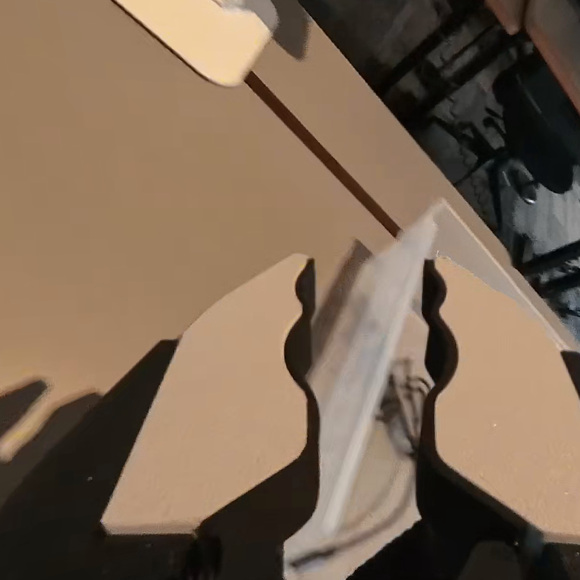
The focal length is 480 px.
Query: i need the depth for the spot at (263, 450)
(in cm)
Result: 7.4
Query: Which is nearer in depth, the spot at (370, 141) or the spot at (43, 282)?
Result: spot at (43, 282)
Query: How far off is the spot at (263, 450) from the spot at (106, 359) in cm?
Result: 24.2
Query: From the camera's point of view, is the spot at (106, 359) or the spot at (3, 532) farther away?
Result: spot at (106, 359)
